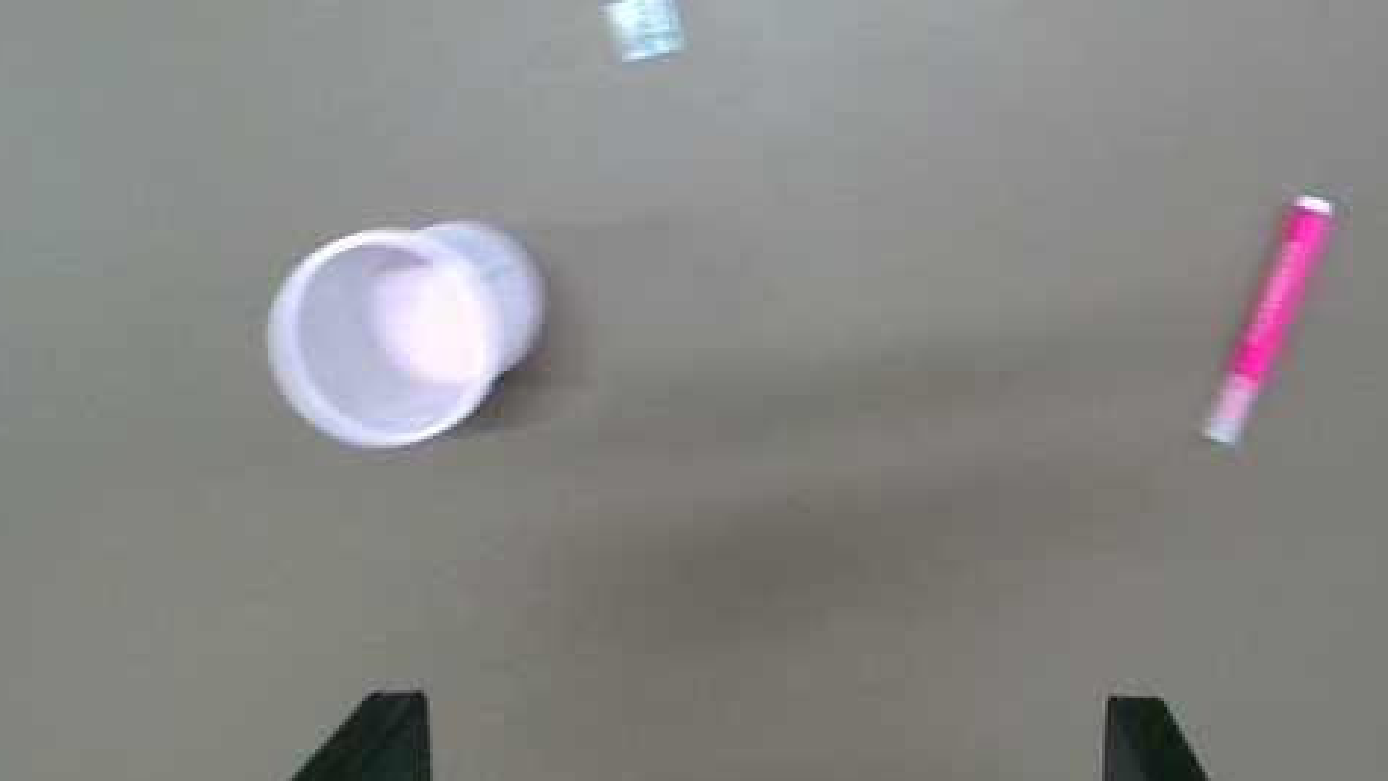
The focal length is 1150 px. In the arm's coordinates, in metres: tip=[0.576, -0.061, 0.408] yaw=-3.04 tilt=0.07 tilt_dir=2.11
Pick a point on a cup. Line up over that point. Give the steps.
Cup: pixel (399, 322)
Going straight down, the gripper lands at: (800, 293)
Error right in the picture ~ -0.197 m
Error up in the picture ~ -0.008 m
Picture right, in the arm's axes = (cos(yaw), sin(yaw)) = (cos(-3.04), sin(-3.04)) = (-0.995, -0.101)
Picture up, in the arm's axes = (-sin(yaw), cos(yaw)) = (0.101, -0.995)
Move = error right * picture right + error up * picture up = -0.197 * (-0.995, -0.101) + (-0.008) * (0.101, -0.995) = (0.195, 0.028) m
New position = tip + move = (0.576, -0.061) + (0.195, 0.028) = (0.771, -0.033) m
Length of the move = sqrt(0.195**2 + 0.028**2) = 0.197 m
Lined up to begin with (within 0.02 m)? 0.197 >= 0.02, so no
